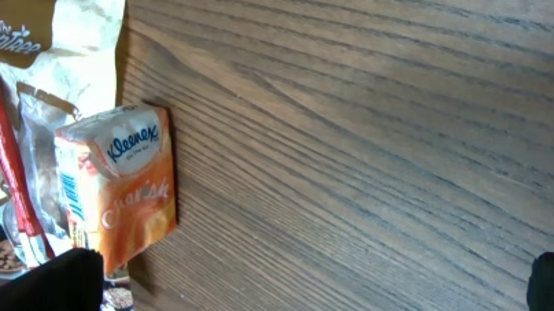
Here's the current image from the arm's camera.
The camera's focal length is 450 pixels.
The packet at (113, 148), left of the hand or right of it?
Pretty sure it's left.
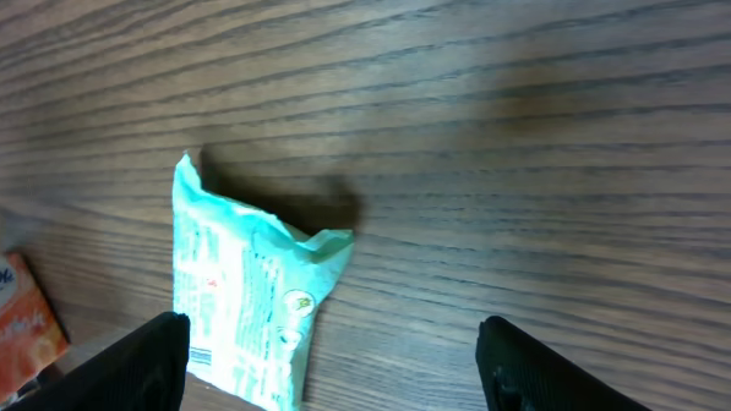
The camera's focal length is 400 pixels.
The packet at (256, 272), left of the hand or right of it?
Pretty sure it's left.
